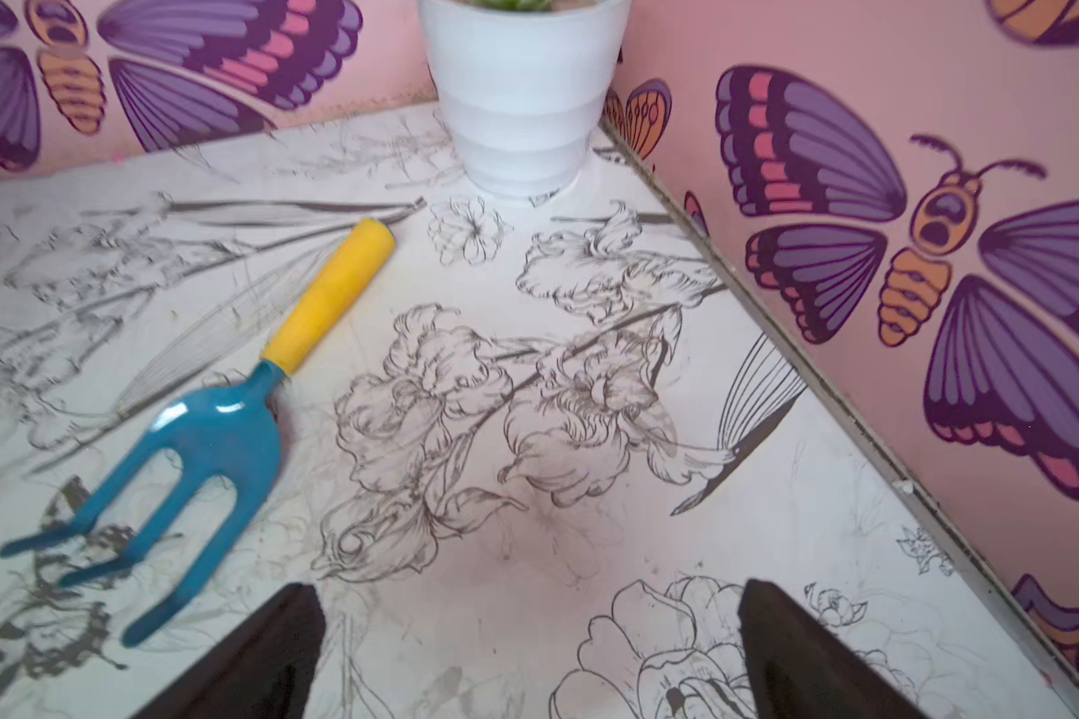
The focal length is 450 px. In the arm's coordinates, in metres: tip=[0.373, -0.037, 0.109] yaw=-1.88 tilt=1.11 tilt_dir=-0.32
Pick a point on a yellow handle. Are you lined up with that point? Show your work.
Yellow handle: pixel (354, 264)
Going straight down, the gripper lands at: (522, 659)
Error right in the image ≈ -0.100 m
Error up in the image ≈ 0.177 m
Image right, in the arm's axes = (cos(yaw), sin(yaw)) = (cos(-1.88), sin(-1.88)) = (-0.304, -0.953)
Image up, in the arm's axes = (-sin(yaw), cos(yaw)) = (0.953, -0.304)
Move = error right × image right + error up × image up = -0.100 × (-0.304, -0.953) + 0.177 × (0.953, -0.304) = (0.199, 0.041) m
Goal = tip + move = (0.373, -0.037) + (0.199, 0.041) = (0.572, 0.004) m
Distance to move = √(0.199² + 0.041²) = 0.203 m
Lined up (within 0.02 m)? 0.203 ≥ 0.02, so no
